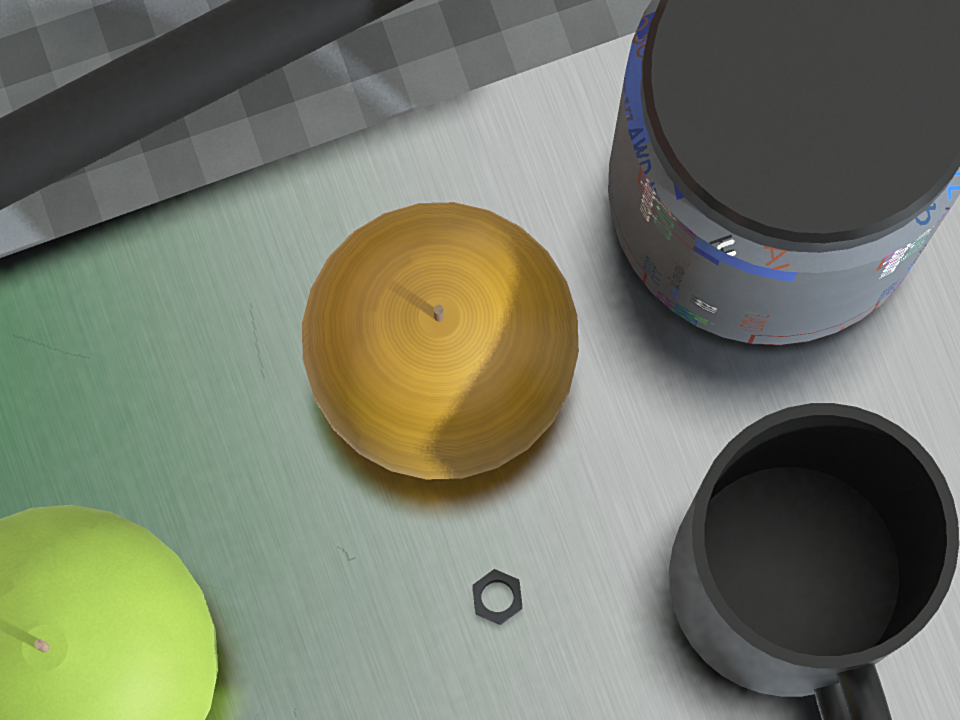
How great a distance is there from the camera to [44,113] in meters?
0.865

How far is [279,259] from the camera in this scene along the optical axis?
0.913 m

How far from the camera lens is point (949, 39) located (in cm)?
79.4

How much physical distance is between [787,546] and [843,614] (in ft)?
0.078

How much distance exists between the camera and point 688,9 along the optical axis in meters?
0.795

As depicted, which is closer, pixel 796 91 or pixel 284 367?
pixel 796 91

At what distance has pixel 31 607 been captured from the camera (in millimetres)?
823

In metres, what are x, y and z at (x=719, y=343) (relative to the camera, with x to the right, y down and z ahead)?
(0.066, -0.005, 0.909)

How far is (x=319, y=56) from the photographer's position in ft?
3.029

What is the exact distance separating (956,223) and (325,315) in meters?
0.184

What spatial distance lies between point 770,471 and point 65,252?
20.3cm

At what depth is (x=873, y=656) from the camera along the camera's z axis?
2.620 ft

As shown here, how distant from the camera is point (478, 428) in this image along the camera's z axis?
848 millimetres

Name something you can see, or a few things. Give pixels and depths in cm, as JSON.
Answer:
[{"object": "nut", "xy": [505, 580], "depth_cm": 89.1}]

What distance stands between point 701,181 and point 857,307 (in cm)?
10.2

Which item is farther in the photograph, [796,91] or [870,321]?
[870,321]

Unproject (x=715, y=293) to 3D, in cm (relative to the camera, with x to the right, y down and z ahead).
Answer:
(6.1, -1.7, 85.4)

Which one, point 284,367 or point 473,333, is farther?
point 284,367
